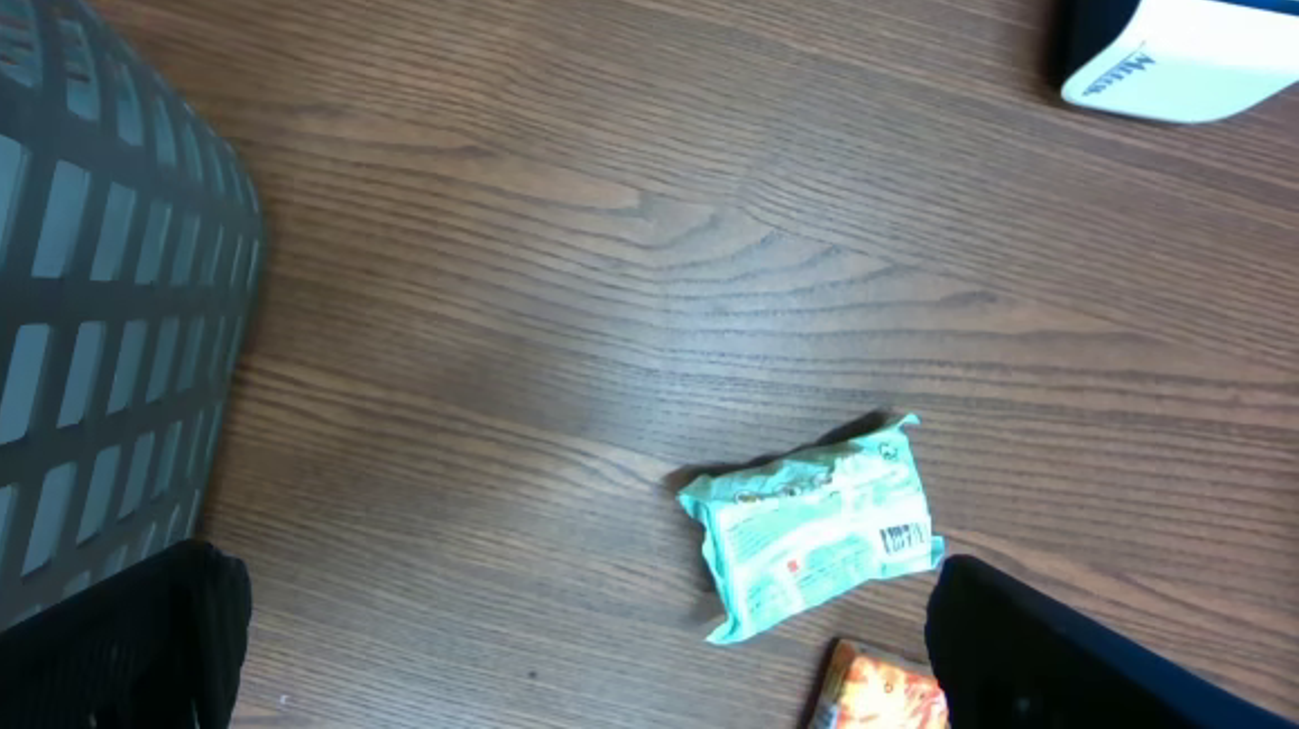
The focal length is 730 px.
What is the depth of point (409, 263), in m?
0.345
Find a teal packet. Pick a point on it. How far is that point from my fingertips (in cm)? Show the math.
Where the fingertips would meet: pixel (576, 585), depth ≈ 9.5 cm
Teal packet: pixel (817, 517), depth ≈ 33.3 cm
Ahead = object depth - fingertip depth = 33.3 - 9.5 = 23.8 cm
Right of the fingertips ≈ 10.8 cm
Down from the fingertips ≈ 5.3 cm
Straight-line distance = sqrt(ahead^2 + right^2 + down^2) = sqrt(23.8^2 + 10.8^2 + 5.3^2) = 26.7 cm
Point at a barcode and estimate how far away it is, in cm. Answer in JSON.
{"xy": [903, 537], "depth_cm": 34.3}
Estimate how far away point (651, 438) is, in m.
0.355
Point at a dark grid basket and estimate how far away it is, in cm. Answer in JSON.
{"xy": [66, 238], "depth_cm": 15.8}
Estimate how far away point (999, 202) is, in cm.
36.8
